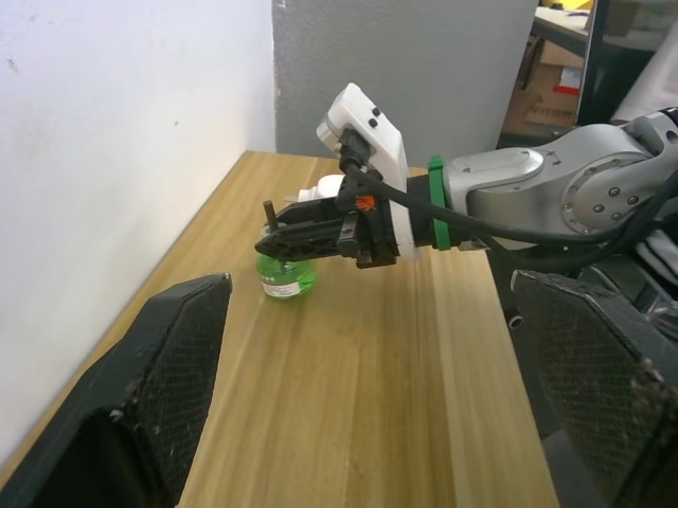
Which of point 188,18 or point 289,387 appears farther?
point 188,18

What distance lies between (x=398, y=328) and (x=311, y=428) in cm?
10.5

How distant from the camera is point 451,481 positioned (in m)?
0.23

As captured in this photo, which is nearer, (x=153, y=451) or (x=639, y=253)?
(x=153, y=451)

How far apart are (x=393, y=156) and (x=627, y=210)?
0.431ft

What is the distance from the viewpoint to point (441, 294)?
1.148 ft

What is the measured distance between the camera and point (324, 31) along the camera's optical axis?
2.206 ft

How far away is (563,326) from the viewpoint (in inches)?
3.21

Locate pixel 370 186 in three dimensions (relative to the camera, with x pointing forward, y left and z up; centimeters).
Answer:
(22.6, -2.0, 3.6)

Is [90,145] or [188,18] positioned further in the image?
[188,18]

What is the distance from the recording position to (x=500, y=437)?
0.826ft

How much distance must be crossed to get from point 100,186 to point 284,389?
185 mm

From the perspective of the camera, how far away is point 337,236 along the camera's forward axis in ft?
0.92

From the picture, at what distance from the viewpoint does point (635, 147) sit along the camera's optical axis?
0.701 feet

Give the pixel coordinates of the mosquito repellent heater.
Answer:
(317, 191)

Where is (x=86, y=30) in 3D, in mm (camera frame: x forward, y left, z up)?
(251, 149, 135)

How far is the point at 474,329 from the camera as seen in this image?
321 millimetres

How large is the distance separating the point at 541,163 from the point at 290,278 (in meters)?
0.19
